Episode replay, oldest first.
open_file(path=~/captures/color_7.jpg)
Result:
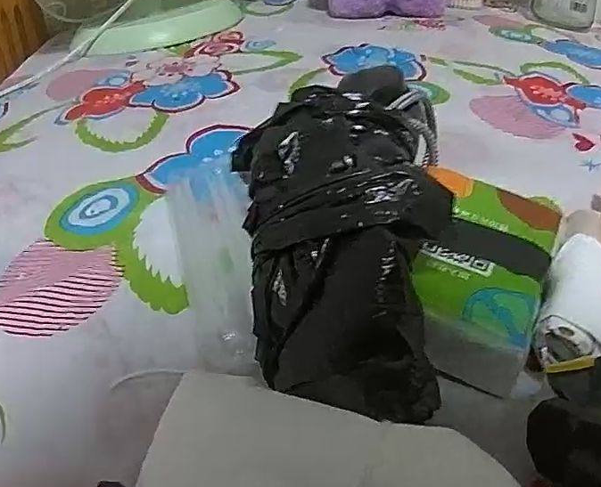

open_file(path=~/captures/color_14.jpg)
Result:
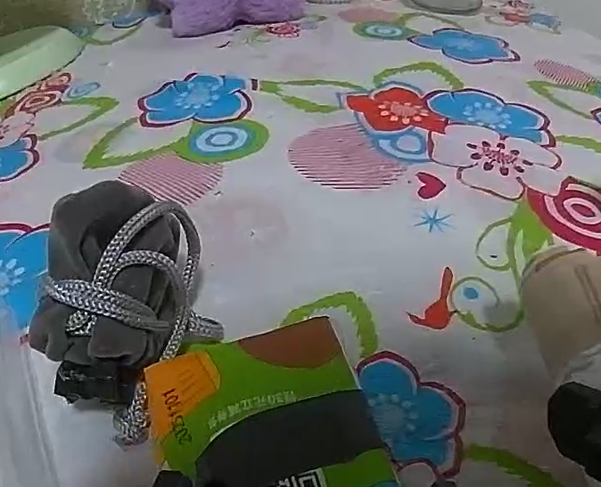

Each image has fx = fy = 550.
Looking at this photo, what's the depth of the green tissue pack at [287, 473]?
4.3 inches from the camera.

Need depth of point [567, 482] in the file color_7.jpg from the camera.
Approximately 3.8 inches.

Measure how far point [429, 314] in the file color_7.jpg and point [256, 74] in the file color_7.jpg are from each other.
It comes to 11.0 inches.

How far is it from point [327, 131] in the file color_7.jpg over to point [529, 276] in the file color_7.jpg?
Looks like 2.8 inches.

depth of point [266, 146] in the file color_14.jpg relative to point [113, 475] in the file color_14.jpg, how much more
by 5.5 inches

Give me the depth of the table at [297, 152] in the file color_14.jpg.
10.7 inches, roughly.

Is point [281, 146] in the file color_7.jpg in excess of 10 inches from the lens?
No.

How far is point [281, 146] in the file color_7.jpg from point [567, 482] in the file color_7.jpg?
About 4.5 inches apart.

